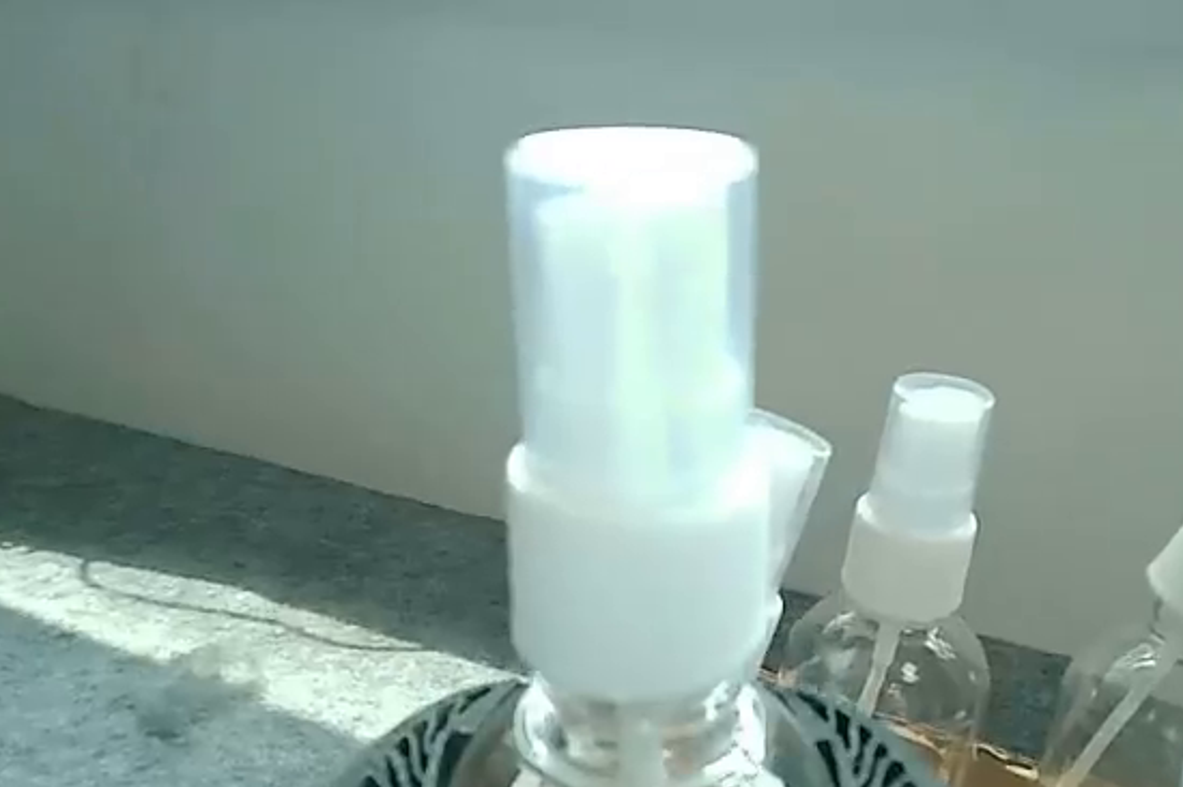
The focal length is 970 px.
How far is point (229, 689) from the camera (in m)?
0.312
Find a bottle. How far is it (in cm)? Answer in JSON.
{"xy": [1147, 689], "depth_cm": 18.3}
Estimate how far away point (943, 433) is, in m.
0.164
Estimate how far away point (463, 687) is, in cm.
32.0
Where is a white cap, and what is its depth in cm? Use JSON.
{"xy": [913, 532], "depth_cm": 17.0}
